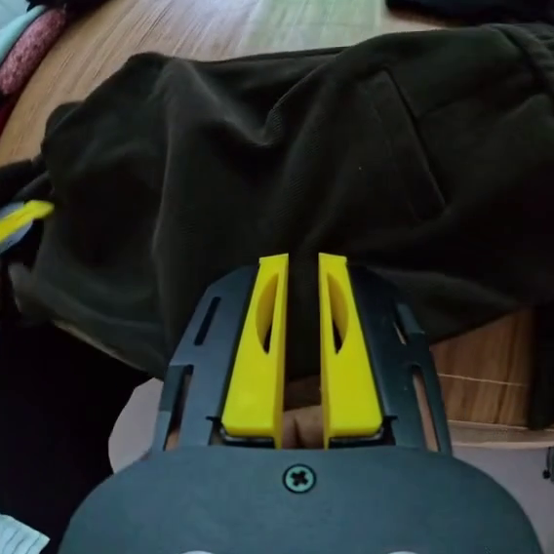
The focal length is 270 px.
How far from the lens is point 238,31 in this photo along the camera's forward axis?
0.782ft

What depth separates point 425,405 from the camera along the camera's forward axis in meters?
0.06

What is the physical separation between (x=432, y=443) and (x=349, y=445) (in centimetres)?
2.1

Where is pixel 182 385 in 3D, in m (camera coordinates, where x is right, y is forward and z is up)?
(-0.028, 0.073, -0.031)

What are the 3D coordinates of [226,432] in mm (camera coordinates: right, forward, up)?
(-13, 63, -39)

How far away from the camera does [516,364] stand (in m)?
0.13

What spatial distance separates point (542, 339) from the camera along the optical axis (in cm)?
12.5

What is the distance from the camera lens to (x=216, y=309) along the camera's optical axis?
3.84 inches

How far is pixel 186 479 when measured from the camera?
0.149ft

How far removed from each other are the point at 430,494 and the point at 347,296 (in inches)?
2.66

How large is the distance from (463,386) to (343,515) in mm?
157

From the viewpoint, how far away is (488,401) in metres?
0.14

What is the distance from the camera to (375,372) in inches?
2.74

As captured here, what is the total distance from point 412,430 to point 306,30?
33.8 cm

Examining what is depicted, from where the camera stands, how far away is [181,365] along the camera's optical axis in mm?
76

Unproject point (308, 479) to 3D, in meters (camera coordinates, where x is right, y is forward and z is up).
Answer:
(0.006, 0.046, -0.041)

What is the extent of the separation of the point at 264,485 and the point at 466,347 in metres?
0.16
